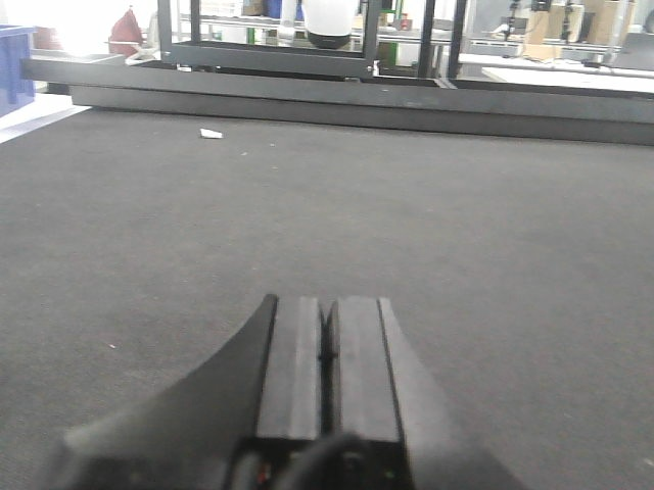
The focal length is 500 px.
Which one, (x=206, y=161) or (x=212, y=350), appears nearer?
(x=212, y=350)

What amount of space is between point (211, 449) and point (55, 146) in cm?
76.9

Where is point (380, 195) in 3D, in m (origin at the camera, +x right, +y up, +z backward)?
(0.082, 0.033, -0.623)

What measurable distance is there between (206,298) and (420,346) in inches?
6.41

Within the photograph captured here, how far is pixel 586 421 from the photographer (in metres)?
0.293

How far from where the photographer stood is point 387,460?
0.071 m

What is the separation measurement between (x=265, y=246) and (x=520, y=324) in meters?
0.229

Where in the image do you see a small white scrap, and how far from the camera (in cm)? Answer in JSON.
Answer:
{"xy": [212, 134], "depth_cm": 82.5}

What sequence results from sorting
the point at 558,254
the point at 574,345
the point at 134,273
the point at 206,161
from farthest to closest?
the point at 206,161 > the point at 558,254 > the point at 134,273 > the point at 574,345

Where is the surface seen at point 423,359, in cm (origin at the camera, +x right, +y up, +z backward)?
(7.3, -9.2, -33.7)

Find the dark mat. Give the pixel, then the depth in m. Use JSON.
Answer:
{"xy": [409, 226], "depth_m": 0.541}

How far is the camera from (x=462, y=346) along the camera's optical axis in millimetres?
353

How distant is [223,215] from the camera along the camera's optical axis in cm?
53.7

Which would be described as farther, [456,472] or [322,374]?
[322,374]

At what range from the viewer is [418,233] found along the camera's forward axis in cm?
52.6

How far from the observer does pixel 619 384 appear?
12.82 inches

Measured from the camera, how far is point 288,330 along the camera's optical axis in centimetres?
10.0

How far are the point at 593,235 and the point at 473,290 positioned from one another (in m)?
0.214

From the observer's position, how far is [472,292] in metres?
0.423
